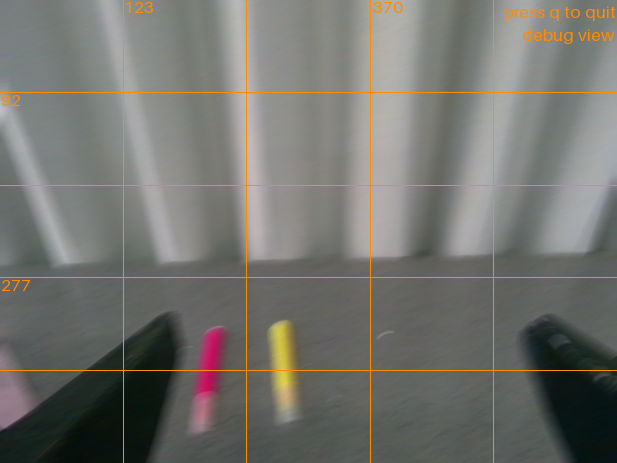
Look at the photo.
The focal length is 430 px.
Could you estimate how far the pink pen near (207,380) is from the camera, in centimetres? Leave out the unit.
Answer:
44.6
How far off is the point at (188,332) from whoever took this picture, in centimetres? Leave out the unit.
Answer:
52.5
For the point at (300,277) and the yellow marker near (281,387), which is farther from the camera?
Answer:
point at (300,277)
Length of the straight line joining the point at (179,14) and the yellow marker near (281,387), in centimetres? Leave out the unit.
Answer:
44.4
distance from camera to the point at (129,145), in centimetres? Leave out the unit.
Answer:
58.1
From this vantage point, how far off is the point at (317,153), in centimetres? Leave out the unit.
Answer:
60.8
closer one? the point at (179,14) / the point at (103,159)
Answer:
point at (179,14)
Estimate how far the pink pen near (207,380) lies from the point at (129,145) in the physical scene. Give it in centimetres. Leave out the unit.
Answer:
33.5
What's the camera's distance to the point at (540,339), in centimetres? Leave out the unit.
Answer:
9.3
